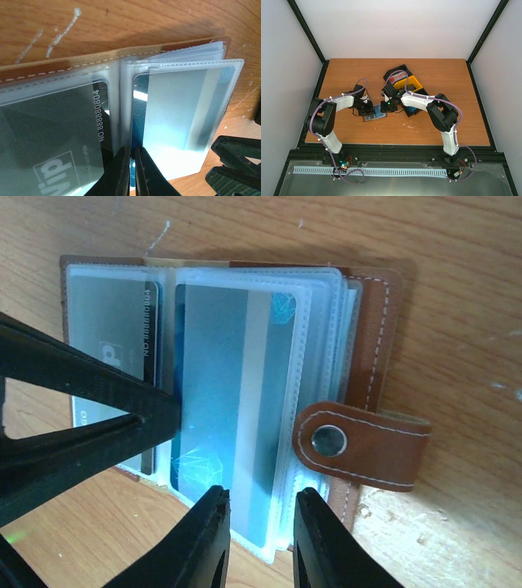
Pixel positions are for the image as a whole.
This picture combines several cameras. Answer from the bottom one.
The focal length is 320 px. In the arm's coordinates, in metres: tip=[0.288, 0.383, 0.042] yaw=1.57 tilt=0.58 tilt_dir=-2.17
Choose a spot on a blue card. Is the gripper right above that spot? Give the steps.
Blue card: at (221, 377)
Going straight down, the gripper lands at: (280, 485)
Error right in the picture ≈ -0.023 m
Error up in the picture ≈ 0.034 m
Picture right, in the arm's axes = (cos(yaw), sin(yaw)) = (cos(1.57), sin(1.57)) = (0.001, 1.000)
Picture up, in the arm's axes = (-sin(yaw), cos(yaw)) = (-1.000, 0.001)
Move = error right × picture right + error up × picture up = -0.023 × (0.001, 1.000) + 0.034 × (-1.000, 0.001) = (-0.034, -0.023) m
Target = tip + move = (0.288, 0.383) + (-0.034, -0.023) = (0.254, 0.360) m
Length of the move = √((-0.034)² + (-0.023)²) = 0.041 m
Lined up (within 0.02 m)? 0.041 ≥ 0.02, so no
